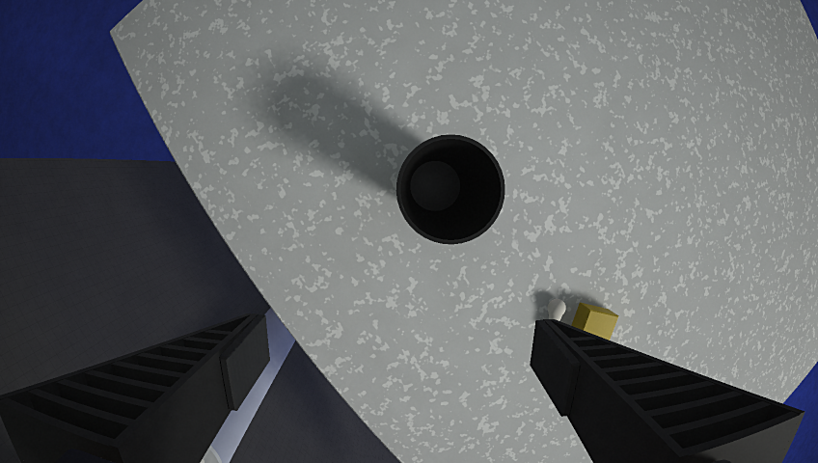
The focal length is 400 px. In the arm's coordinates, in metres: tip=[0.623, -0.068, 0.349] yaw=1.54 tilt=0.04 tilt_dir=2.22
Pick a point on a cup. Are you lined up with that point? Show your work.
Cup: at (450, 189)
Going straight down, the gripper lands at: (393, 224)
Gap right in the picture ≈ 0.053 m
Gap up in the picture ≈ 0.035 m
Picture right, in the arm's axes = (cos(yaw), sin(yaw)) = (cos(1.54), sin(1.54)) = (0.031, 1.000)
Picture up, in the arm's axes = (-sin(yaw), cos(yaw)) = (-1.000, 0.031)
Move = gap right × picture right + gap up × picture up = 0.053 × (0.031, 1.000) + 0.035 × (-1.000, 0.031) = (-0.033, 0.054) m
Goal = tip + move = (0.623, -0.068) + (-0.033, 0.054) = (0.590, -0.014) m
Length of the move = √((-0.033)² + 0.054²) = 0.063 m
Lined up (within 0.02 m)? 0.063 ≥ 0.02, so no
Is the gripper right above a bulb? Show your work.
Bulb: at (556, 309)
Going straight down, the gripper lands at: (393, 224)
Gap right in the picture ≈ 0.164 m
Gap up in the picture ≈ -0.080 m
Picture right, in the arm's axes = (cos(yaw), sin(yaw)) = (cos(1.54), sin(1.54)) = (0.031, 1.000)
Picture up, in the arm's axes = (-sin(yaw), cos(yaw)) = (-1.000, 0.031)
Move = gap right × picture right + gap up × picture up = 0.164 × (0.031, 1.000) + (-0.080) × (-1.000, 0.031) = (0.085, 0.162) m
Goal = tip + move = (0.623, -0.068) + (0.085, 0.162) = (0.708, 0.094) m
Length of the move = √(0.085² + 0.162²) = 0.183 m
Lined up (within 0.02 m)? 0.183 ≥ 0.02, so no
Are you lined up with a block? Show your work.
Block: at (595, 320)
Going straight down, the gripper lands at: (393, 224)
Gap right in the picture ≈ 0.207 m
Gap up in the picture ≈ -0.092 m
Picture right, in the arm's axes = (cos(yaw), sin(yaw)) = (cos(1.54), sin(1.54)) = (0.031, 1.000)
Picture up, in the arm's axes = (-sin(yaw), cos(yaw)) = (-1.000, 0.031)
Move = gap right × picture right + gap up × picture up = 0.207 × (0.031, 1.000) + (-0.092) × (-1.000, 0.031) = (0.098, 0.204) m
Goal = tip + move = (0.623, -0.068) + (0.098, 0.204) = (0.721, 0.136) m
Length of the move = √(0.098² + 0.204²) = 0.226 m
Lined up (within 0.02 m)? 0.226 ≥ 0.02, so no
